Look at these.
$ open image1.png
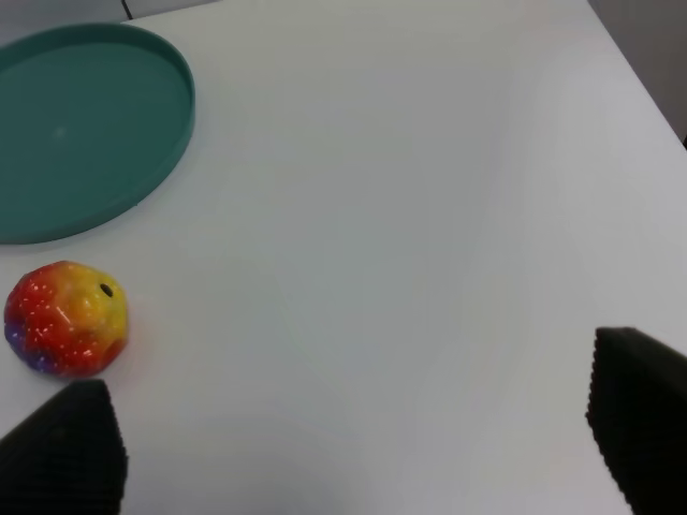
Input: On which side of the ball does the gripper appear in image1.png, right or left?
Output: right
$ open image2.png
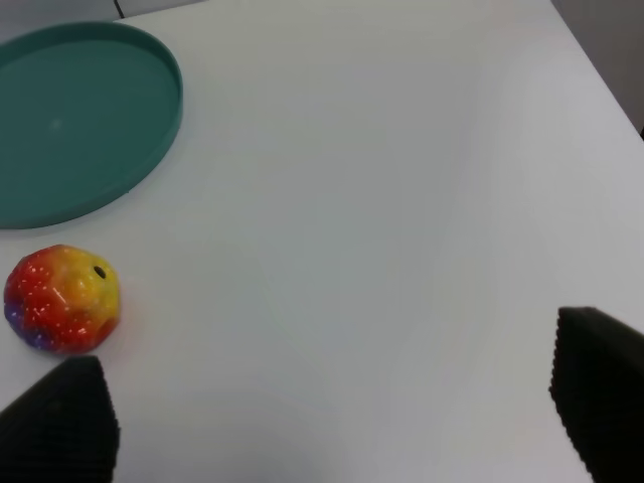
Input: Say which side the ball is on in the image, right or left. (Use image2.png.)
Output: left
